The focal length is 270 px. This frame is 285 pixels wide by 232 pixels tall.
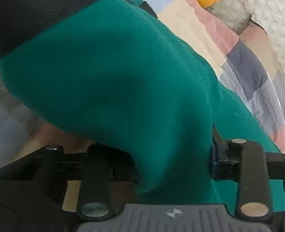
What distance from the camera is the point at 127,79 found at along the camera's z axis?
87 millimetres

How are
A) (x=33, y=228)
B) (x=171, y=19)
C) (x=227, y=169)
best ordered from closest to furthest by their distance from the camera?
1. (x=33, y=228)
2. (x=227, y=169)
3. (x=171, y=19)

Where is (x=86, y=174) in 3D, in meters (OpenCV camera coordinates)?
(-0.018, 0.019, 0.084)

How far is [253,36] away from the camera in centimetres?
97.7

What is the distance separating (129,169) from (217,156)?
35 millimetres

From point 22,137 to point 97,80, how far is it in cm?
15.6

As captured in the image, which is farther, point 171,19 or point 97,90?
point 171,19

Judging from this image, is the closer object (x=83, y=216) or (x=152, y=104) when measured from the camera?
(x=83, y=216)

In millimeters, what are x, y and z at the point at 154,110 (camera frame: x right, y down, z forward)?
(4, -2, 91)

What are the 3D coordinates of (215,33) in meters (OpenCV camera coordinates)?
(0.228, -0.254, 0.791)

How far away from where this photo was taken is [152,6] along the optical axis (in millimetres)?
547

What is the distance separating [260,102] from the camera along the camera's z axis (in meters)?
0.857

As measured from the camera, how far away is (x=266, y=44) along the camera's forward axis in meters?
1.004

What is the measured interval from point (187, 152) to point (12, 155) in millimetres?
154

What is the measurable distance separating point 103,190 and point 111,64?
0.039 meters

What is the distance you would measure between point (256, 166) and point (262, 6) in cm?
111.9

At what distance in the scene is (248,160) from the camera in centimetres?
8.8

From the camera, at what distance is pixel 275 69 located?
1031 millimetres

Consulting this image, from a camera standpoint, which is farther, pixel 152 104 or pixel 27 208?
pixel 152 104

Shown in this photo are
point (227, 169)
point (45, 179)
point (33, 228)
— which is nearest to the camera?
point (33, 228)

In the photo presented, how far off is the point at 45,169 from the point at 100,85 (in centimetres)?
3.4

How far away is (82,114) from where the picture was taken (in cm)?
9.3

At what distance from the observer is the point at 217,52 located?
762mm
